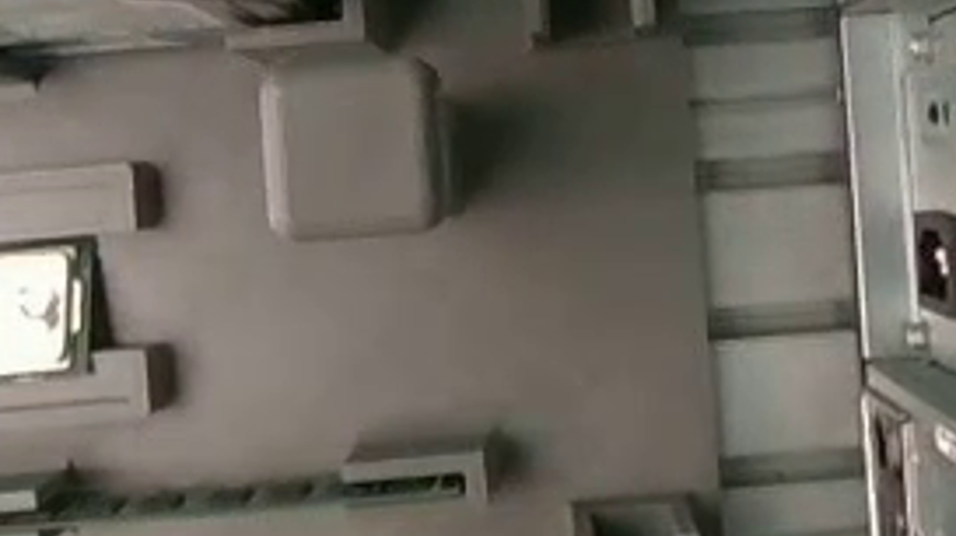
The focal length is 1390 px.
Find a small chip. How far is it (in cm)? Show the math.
Location: (19, 306)
Edges: (15, 251), (24, 376)
Size in the image = √((24 − 15)² + (376 − 251)²) = 125 px
Actual size ≈ 3.2 cm
Depth = focal length × actual size ÷ size in the image = 1390 × 3.2 ÷ 125 = 35.6 cm
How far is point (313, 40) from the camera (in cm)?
33.2
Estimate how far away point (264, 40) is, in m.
0.33
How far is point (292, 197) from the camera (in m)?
0.23
